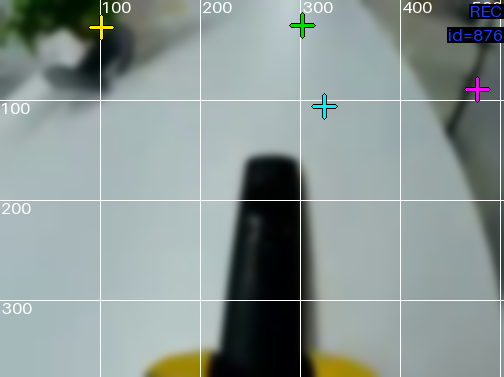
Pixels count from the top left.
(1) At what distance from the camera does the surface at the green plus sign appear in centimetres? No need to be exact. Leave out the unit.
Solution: 46
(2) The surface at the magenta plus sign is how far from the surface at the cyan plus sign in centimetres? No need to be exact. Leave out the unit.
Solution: 15
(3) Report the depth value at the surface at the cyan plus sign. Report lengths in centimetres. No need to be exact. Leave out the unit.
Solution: 26
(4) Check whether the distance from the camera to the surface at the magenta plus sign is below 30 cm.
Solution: Yes
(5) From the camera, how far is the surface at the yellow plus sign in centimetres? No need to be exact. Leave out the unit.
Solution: 40
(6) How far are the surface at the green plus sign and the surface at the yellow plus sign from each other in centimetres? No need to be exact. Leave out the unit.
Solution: 36
